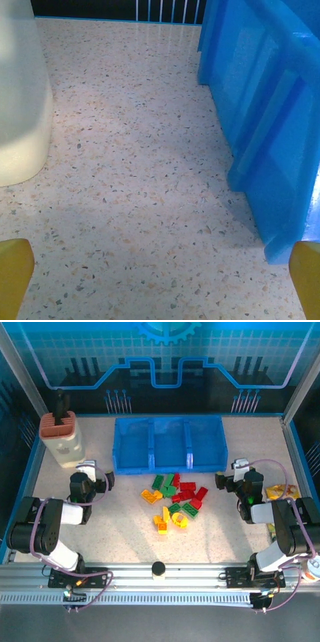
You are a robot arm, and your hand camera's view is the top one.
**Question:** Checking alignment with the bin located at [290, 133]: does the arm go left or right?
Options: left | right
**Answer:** right

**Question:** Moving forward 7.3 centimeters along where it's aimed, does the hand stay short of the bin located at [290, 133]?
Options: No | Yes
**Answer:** No

